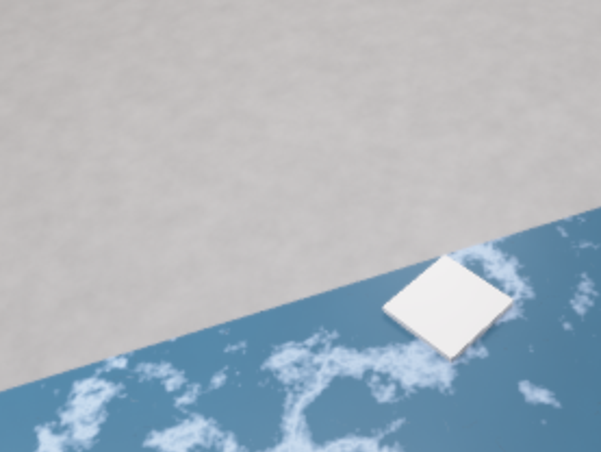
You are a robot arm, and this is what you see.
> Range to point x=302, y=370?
Roughly 32 cm from the viewpoint.
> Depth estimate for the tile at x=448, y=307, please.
Roughly 32 cm.
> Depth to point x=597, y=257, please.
33 cm from the camera.
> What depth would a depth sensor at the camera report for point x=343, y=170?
It's about 146 cm away.
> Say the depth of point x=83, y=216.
About 150 cm.
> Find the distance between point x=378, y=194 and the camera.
I'd say 138 cm.
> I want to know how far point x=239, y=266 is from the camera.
I'd say 131 cm.
